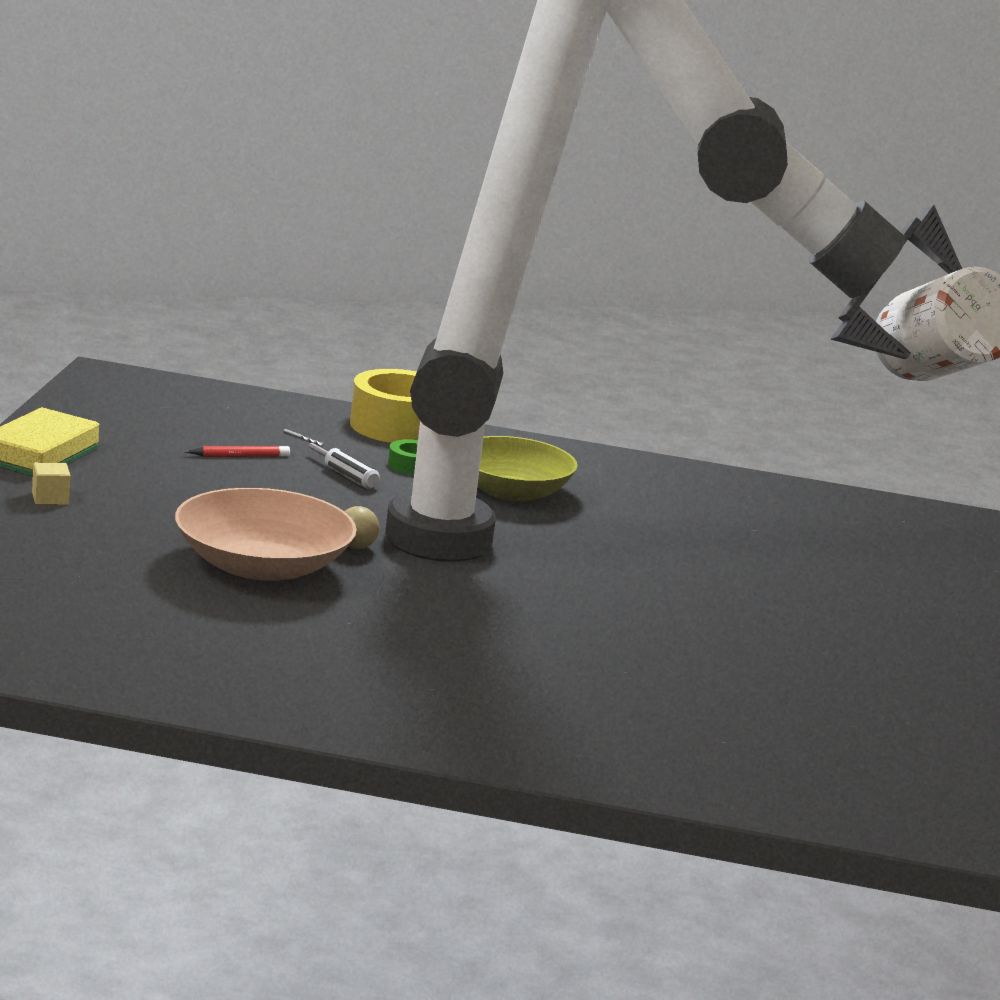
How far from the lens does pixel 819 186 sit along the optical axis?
6.597 feet

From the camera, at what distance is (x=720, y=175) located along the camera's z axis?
6.527 ft

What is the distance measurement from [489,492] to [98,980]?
3.003ft

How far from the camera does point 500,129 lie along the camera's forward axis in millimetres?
2025

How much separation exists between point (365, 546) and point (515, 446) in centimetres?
29.6

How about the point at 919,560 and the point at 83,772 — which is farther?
the point at 83,772

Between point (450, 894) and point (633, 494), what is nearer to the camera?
point (633, 494)

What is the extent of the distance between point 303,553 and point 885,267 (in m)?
0.586

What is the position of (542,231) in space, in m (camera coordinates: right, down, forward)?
(0.105, -0.666, 5.667)

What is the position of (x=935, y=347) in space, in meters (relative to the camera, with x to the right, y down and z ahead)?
(0.383, -0.134, 2.008)

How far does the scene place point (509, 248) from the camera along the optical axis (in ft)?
6.696

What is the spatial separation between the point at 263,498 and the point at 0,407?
2.591 meters

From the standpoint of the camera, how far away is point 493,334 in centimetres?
207.7

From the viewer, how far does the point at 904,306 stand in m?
2.053

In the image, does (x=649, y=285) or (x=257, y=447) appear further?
(x=649, y=285)

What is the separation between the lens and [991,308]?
1.997m

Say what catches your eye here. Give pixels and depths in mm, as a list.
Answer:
- bowl [264,531]: 2124 mm

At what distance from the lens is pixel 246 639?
1.927 metres
